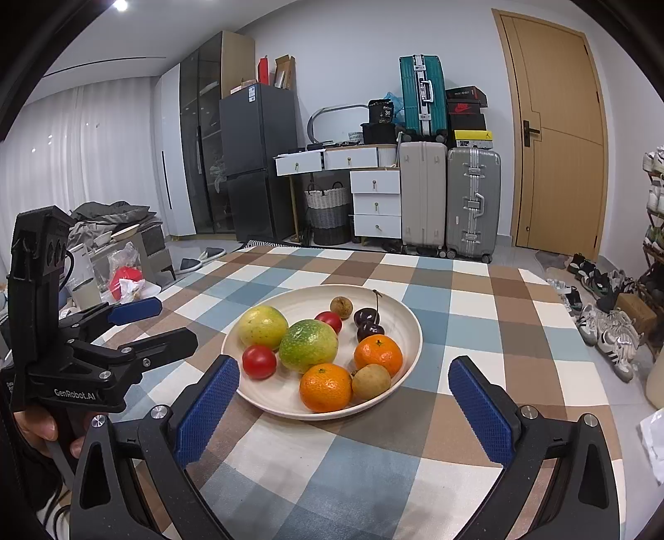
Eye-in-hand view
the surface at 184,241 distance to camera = 305.2 cm
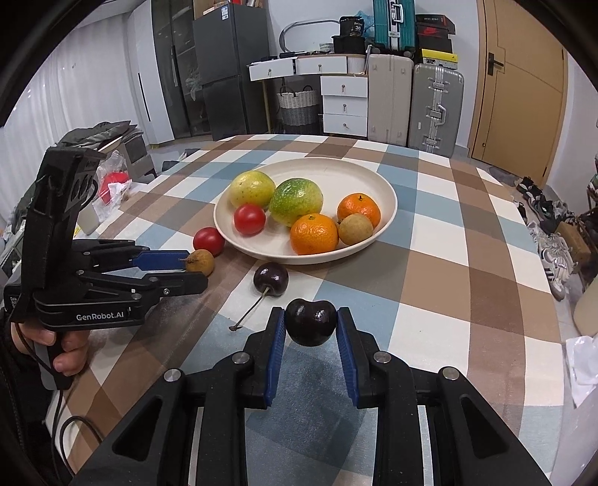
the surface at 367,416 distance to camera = 12.9 cm
